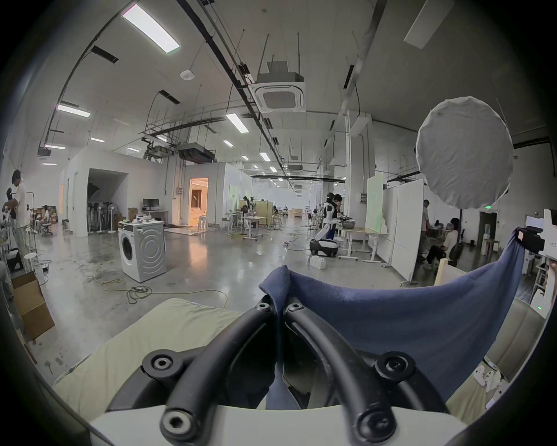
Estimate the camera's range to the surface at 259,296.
About 1.97 m.
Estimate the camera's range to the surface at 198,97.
About 4.38 m.
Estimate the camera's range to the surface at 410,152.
About 5.51 m.
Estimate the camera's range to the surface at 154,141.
About 4.93 m.
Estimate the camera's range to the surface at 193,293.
About 1.83 m.
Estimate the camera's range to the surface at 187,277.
About 2.26 m.
